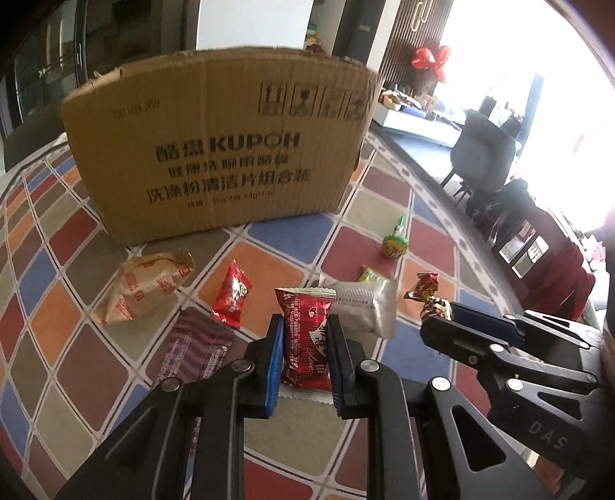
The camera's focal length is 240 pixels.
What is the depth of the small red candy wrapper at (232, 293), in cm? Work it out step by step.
Real size ~ 1.9 cm
Edges: (220, 288), (245, 298)
Apparent size = sqrt((245 - 220)**2 + (298 - 288)**2) = 27 px
Depth = focal length * real size / apparent size = 240 * 1.9 / 27 = 16.9 cm
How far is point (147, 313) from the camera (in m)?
0.151
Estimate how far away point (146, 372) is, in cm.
12.7
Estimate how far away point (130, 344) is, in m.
0.134
